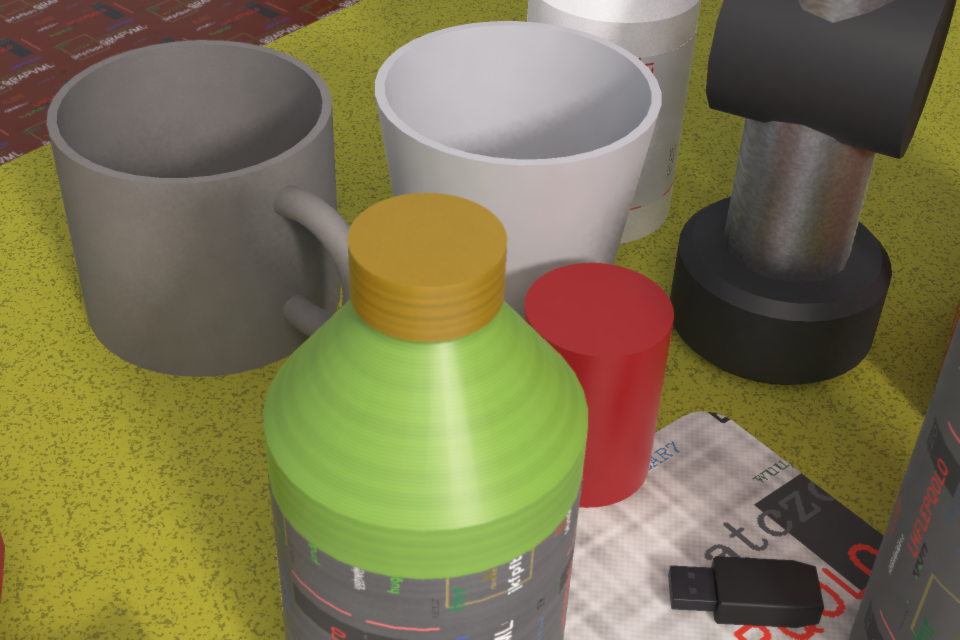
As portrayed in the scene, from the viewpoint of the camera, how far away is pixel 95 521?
0.378 meters

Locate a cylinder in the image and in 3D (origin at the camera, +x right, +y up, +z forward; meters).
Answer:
(609, 365), at (0.035, -0.012, 0.349)

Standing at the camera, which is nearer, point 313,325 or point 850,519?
point 850,519

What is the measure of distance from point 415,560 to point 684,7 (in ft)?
0.842

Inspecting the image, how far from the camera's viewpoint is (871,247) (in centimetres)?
43.5

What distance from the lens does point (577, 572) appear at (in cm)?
36.6

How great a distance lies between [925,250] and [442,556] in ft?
1.019

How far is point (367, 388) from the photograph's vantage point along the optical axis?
0.246 metres

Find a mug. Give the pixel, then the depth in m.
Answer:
(204, 237), 0.392 m

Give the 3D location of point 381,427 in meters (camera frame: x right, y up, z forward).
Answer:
(-0.019, -0.020, 0.245)

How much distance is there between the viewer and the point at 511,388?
0.250 metres

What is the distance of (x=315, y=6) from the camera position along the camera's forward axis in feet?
7.317

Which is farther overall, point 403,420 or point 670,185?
point 670,185

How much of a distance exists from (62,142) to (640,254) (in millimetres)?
211

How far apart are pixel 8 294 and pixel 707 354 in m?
0.245

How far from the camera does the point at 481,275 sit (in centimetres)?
23.5

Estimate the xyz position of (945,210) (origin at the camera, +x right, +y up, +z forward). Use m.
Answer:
(0.185, 0.044, 0.516)

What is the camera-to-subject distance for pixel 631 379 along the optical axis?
35.4cm

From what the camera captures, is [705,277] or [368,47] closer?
[705,277]
